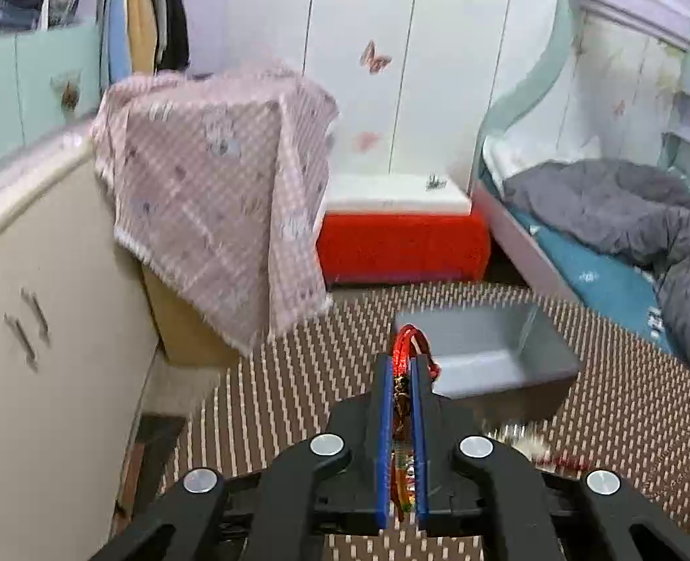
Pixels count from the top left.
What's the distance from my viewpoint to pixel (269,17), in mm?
Roughly 1306 mm.
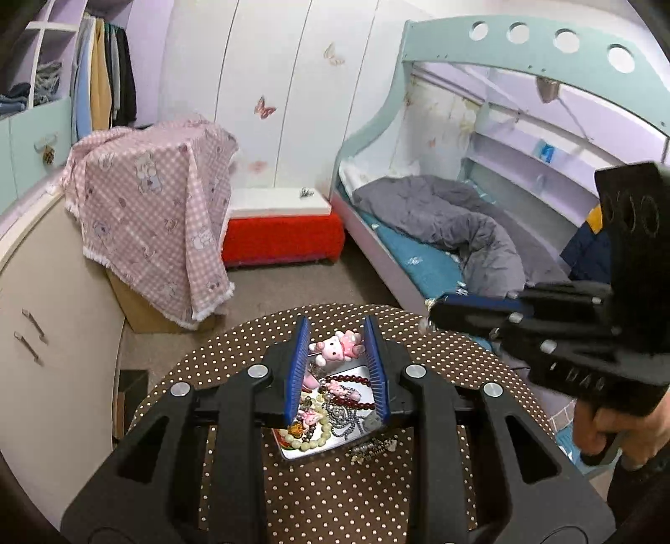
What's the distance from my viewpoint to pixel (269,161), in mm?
Roughly 1427 mm.
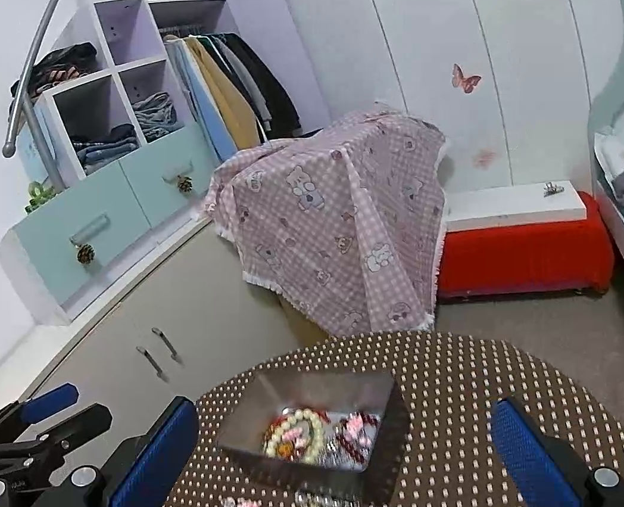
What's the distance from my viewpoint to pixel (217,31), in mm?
Roughly 1467 mm.
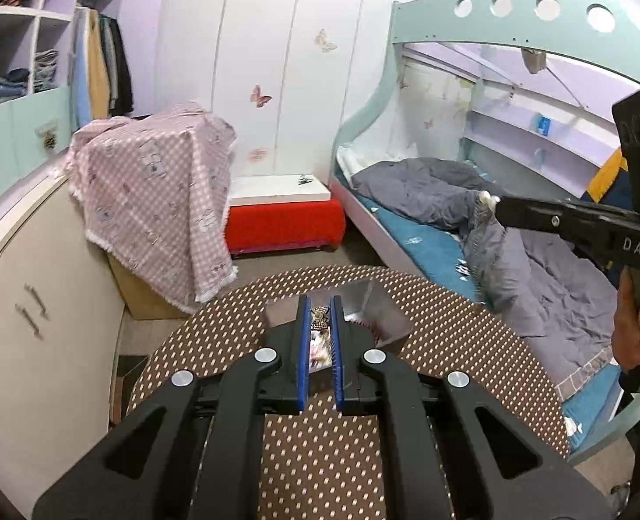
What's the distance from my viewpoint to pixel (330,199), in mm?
Roughly 1483 mm.
